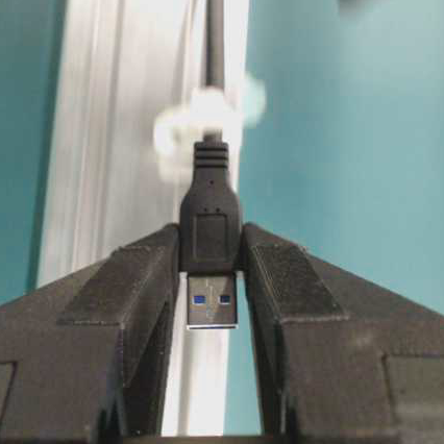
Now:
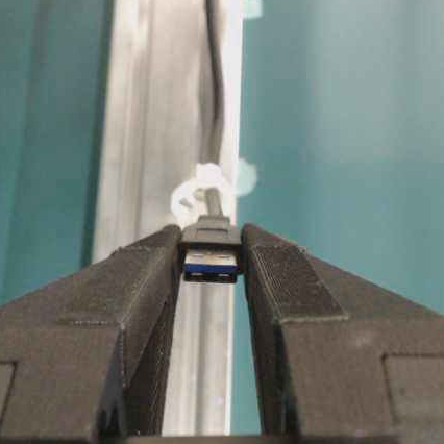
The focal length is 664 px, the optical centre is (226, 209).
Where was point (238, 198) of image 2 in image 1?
[244, 128]
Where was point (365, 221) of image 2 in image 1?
[406, 159]
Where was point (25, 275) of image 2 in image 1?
out of view
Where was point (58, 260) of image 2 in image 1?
[4, 200]
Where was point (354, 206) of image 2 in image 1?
[393, 140]
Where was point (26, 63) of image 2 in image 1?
out of view
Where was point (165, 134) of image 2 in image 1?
[147, 36]
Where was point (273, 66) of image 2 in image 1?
out of view
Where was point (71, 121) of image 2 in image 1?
[22, 15]
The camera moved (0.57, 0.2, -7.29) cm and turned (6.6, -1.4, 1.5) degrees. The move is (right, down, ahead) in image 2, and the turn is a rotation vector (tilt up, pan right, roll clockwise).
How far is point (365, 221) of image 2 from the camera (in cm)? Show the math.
Match in image 1: (406, 159)
Lens distortion: small
Without the rotation = (406, 159) rotated by (-6.6, 1.4, -1.5) degrees = (423, 231)
Shift in x = 423 - 365 = 58 px
Pixels from centre = 423 - 226 = 197 px
Depth = (focal length * move right - pixels from centre * move ahead) / shift = (664 * 0.57 - 197 * (-7.29)) / 58 = (378.48 - (-1436.13)) / 58 = 1814.61 / 58 = 31.3 cm
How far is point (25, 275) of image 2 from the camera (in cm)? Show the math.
Match in image 1: out of view, so can't triangulate
Depth by eye ≈ 29.8 cm
